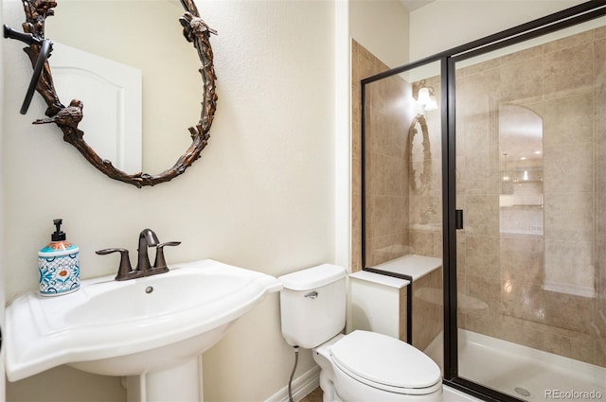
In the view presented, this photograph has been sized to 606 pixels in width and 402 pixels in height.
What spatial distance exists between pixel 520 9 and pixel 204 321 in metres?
2.78

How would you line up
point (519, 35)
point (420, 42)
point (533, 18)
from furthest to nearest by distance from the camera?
point (420, 42) > point (533, 18) > point (519, 35)

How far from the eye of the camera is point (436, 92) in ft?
5.58

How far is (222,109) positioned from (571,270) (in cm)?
187

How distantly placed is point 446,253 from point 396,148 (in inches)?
27.8

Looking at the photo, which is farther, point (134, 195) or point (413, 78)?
point (413, 78)

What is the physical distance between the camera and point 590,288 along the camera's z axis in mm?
1397

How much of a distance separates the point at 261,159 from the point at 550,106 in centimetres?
150

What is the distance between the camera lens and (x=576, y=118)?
1.42m

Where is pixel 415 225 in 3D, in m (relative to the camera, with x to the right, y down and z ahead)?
(0.69, 0.15, 1.81)

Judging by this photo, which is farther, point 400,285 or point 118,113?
point 400,285

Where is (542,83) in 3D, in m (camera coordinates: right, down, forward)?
(1.21, -0.59, 1.49)

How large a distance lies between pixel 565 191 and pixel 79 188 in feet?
6.79

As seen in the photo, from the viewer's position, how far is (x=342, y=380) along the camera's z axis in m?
1.26

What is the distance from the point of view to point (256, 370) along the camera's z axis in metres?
1.42

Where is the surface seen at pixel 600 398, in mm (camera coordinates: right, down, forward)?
(1391, 925, 1375)

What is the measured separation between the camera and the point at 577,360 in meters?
1.49

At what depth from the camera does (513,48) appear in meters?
1.47

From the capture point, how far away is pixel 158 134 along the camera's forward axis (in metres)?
1.10

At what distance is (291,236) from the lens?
5.32ft

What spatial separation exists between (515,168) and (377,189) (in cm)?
75

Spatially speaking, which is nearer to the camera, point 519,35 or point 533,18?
point 519,35

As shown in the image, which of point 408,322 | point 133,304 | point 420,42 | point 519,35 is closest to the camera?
point 133,304
